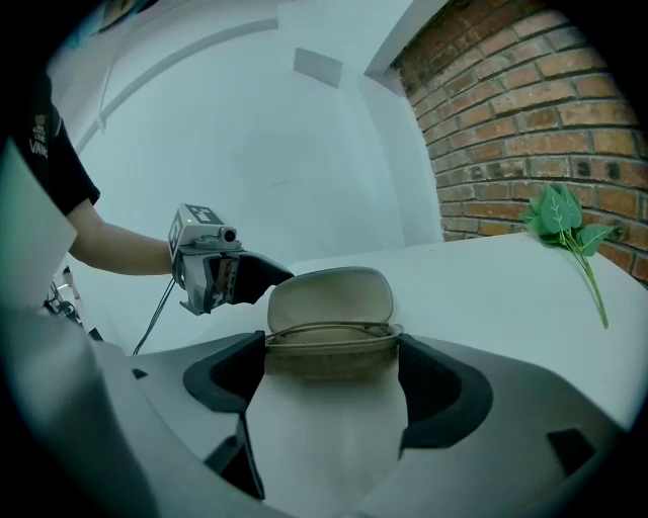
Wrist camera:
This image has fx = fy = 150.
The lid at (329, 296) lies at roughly 18.9 cm from the camera.
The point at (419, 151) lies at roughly 48.2 cm from the camera.
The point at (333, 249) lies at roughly 66.6 cm from the camera.
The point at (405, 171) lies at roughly 50.0 cm from the camera.
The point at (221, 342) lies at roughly 6.0 cm from the camera.
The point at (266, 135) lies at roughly 51.0 cm from the camera.
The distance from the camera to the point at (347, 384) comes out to 11.6 cm.
